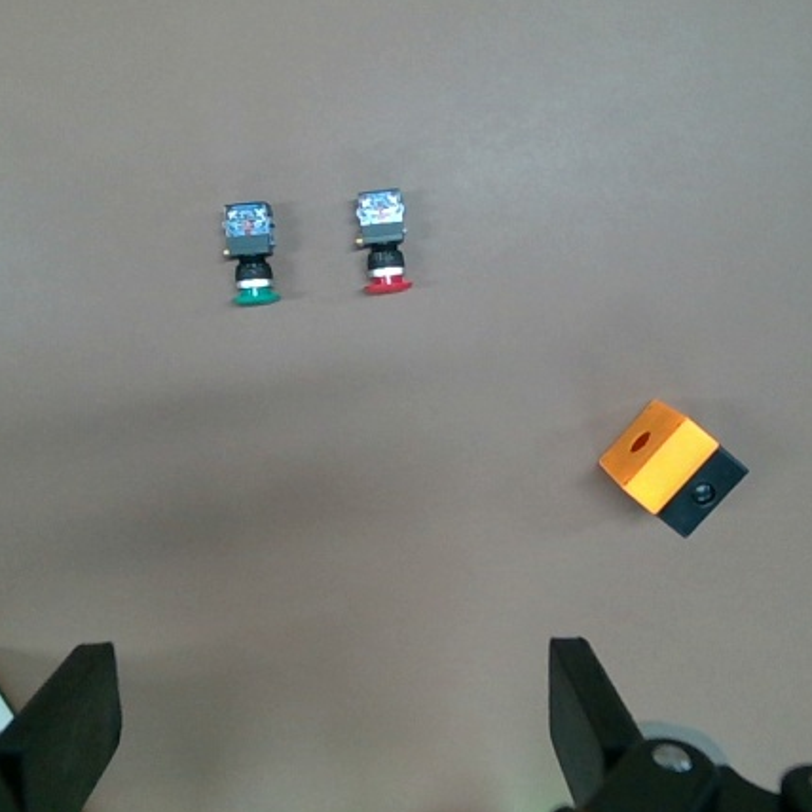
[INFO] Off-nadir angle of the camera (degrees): 12°
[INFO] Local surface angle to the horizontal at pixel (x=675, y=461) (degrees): 5°
